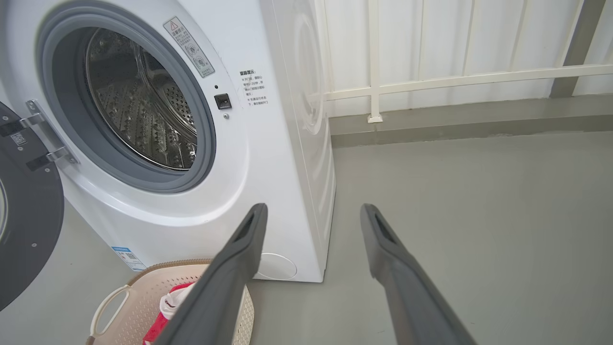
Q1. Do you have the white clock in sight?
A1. no

Q2. Depth estimate for pixel (499, 54), please. Reply in plain English.
A2. I'd say 101.3 centimeters.

